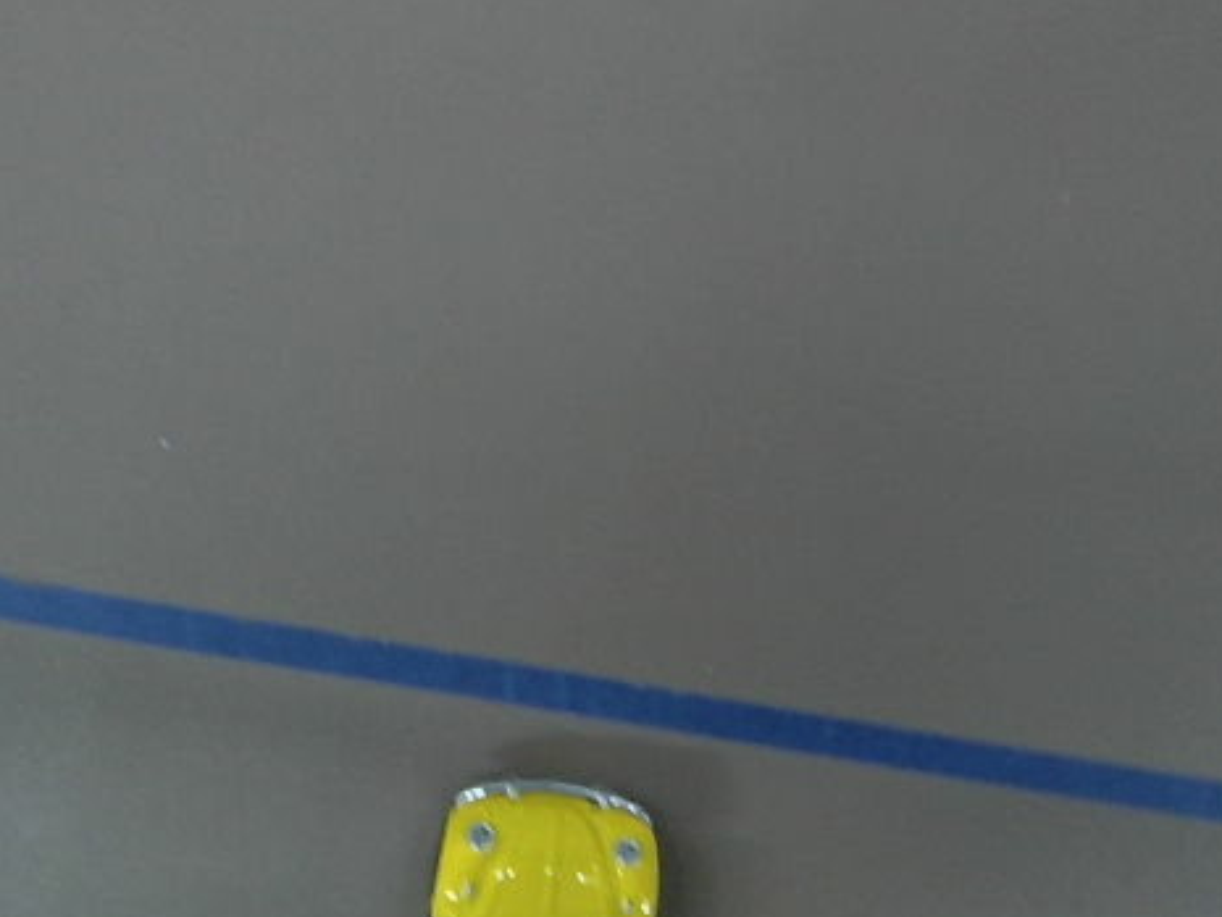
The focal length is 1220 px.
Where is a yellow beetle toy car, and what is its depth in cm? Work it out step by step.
Position in the image: (547, 863)
Endpoints: (437, 868), (658, 868)
Span in pixels = 658 - 437 = 221 px
True span: about 4.7 cm
Depth = focal length * true span / span in pixels = 1220 * 4.7 / 221 = 25.9 cm
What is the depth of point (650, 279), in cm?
25.4
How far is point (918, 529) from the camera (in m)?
0.267
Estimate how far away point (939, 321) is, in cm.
25.7
